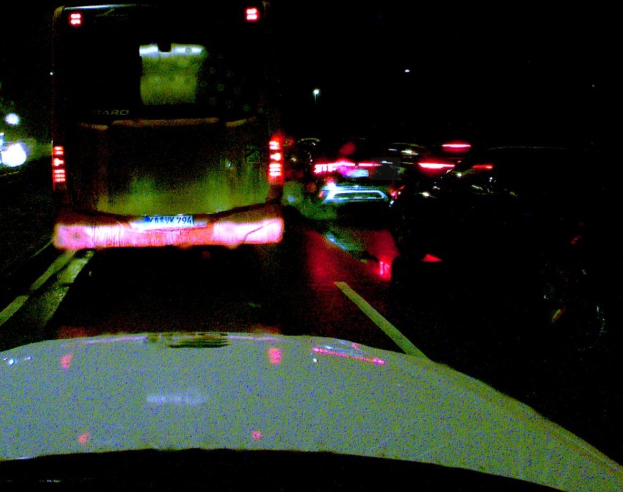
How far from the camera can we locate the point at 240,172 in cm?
546

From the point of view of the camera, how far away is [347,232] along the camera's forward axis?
8.86 metres

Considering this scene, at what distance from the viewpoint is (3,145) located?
46.3 meters

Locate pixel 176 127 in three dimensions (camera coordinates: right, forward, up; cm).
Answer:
(-138, 517, 119)

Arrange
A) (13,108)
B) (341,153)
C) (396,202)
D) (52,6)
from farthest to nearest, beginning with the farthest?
(13,108), (341,153), (396,202), (52,6)

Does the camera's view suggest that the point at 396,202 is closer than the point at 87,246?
No

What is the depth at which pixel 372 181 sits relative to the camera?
34.7 feet

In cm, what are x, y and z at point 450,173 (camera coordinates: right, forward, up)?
(154, 639, 84)

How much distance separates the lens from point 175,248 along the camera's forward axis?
5364 mm

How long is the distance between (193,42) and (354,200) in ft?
19.7

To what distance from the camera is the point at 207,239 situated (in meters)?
5.48

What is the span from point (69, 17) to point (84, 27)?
0.63ft

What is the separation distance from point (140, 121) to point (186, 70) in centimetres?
74

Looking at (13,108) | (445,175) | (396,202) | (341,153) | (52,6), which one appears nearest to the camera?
(52,6)

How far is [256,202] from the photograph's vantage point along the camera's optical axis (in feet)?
18.3

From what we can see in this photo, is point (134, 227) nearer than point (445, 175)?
Yes

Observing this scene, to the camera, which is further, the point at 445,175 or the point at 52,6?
the point at 445,175

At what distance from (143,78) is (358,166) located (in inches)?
240

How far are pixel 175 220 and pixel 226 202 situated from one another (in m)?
0.58

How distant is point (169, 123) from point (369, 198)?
20.0 ft

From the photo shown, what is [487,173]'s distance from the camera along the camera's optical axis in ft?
18.2

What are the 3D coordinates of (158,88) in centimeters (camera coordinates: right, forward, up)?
(-156, 505, 159)

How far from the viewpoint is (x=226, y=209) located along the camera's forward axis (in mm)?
5501
